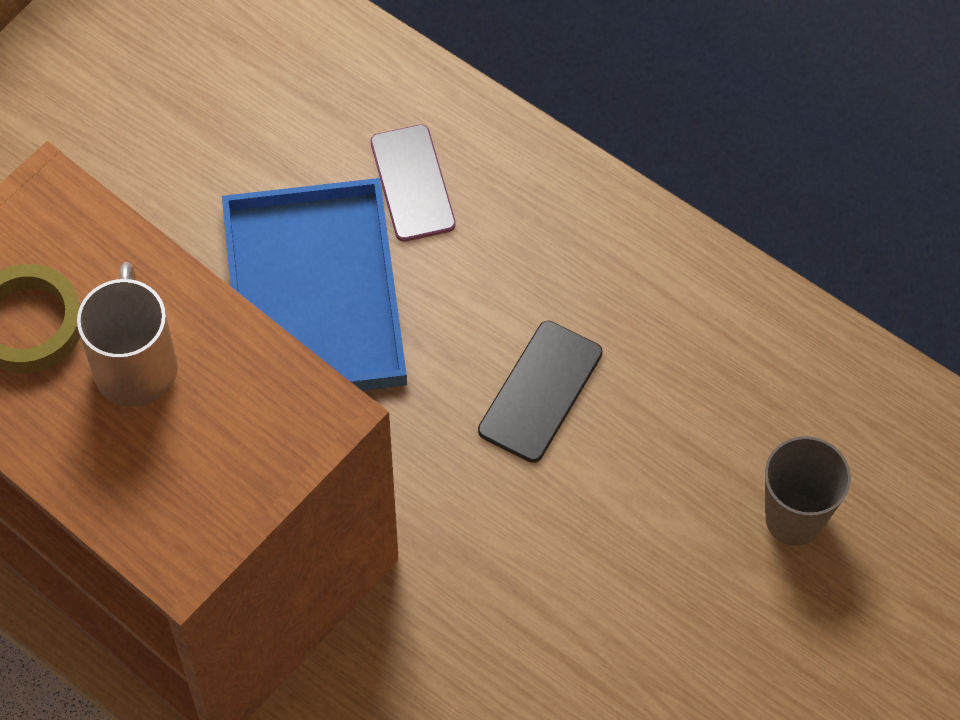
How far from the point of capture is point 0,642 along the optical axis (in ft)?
11.039

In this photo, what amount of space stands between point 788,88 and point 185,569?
3.386ft

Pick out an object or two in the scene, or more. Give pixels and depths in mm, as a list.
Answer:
- phone [412, 183]: 2760 mm
- cup [803, 488]: 2586 mm

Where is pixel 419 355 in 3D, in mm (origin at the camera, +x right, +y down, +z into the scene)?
(-67, -5, 2672)

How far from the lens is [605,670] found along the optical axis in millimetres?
2512

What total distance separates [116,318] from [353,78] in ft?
2.263

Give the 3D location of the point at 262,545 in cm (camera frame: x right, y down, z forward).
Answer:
(-19.6, 16.7, 218.5)

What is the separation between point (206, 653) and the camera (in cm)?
224.7

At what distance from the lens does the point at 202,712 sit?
93.55 inches

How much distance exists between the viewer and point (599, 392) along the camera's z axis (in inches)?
104.47

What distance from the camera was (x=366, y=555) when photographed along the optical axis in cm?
246.2

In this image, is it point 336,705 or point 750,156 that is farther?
point 750,156

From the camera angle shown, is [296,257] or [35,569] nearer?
[35,569]

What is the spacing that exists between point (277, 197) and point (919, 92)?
722 mm

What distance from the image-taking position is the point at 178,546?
7.139ft

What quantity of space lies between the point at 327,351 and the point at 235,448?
46.4 centimetres

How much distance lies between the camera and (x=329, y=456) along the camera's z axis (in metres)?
2.215
